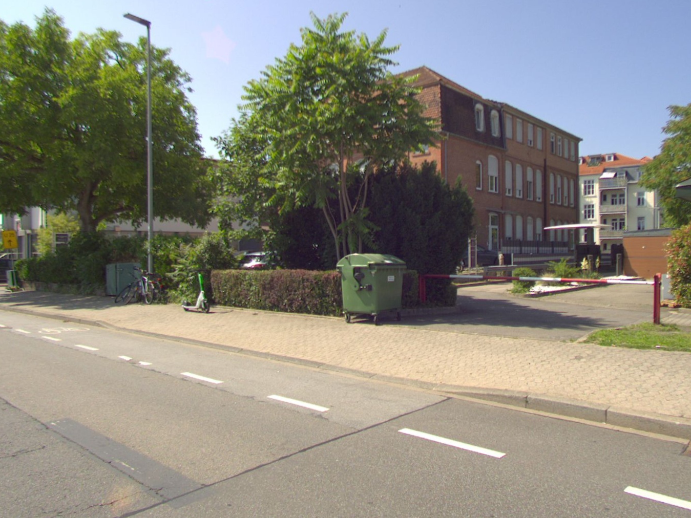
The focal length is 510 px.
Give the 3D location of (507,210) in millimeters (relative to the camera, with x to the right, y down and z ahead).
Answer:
(13171, -3810, 40646)

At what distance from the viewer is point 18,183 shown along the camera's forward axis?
2448cm

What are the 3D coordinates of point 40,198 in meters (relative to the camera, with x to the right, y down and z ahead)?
(-12.28, -2.40, 21.28)

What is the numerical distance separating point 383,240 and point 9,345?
8.45 metres

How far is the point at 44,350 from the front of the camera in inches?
387

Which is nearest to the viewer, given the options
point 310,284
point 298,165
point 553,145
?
point 310,284

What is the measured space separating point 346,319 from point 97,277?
1360 cm

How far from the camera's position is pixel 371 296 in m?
10.5

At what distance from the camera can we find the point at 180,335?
36.0 ft

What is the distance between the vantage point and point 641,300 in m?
17.5

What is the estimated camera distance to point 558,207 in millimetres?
48083

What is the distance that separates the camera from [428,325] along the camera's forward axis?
10317 millimetres

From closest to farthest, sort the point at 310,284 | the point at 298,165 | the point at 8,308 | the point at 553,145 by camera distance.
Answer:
the point at 310,284 < the point at 298,165 < the point at 8,308 < the point at 553,145

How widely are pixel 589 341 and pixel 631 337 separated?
0.69 m

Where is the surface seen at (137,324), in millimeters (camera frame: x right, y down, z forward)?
(-5176, 1592, 13097)

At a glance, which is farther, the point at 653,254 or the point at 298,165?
the point at 653,254

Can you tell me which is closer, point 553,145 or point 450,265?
point 450,265

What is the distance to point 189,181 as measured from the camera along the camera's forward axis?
22.9 metres

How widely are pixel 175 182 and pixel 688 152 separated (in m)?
38.6

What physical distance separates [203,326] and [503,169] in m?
33.1

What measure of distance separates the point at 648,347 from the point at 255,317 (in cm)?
869

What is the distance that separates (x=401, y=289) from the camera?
11.1 meters

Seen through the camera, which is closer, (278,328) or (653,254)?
(278,328)
